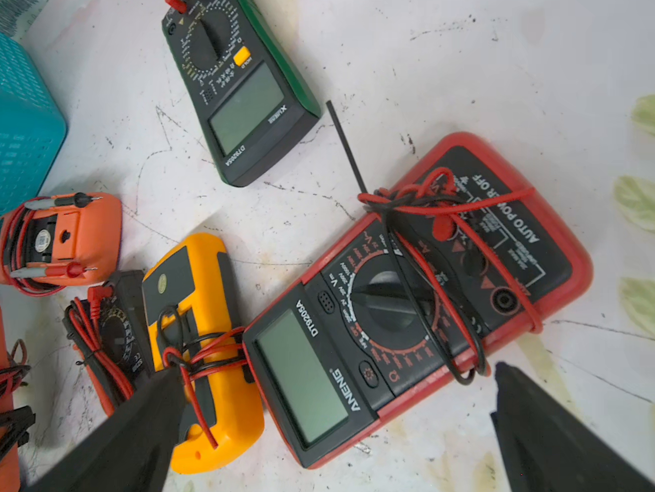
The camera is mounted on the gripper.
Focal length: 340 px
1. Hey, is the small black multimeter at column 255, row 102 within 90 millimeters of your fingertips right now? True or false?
false
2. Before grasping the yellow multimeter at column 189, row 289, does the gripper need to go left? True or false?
true
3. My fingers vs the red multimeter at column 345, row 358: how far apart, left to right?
6 millimeters to the right
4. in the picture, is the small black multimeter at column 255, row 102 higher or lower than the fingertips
higher
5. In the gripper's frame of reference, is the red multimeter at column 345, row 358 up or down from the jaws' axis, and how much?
65 millimeters down
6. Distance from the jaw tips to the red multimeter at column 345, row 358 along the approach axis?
63 millimeters
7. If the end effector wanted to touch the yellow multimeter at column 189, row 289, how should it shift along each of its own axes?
102 millimeters to the left, 71 millimeters down, 120 millimeters forward
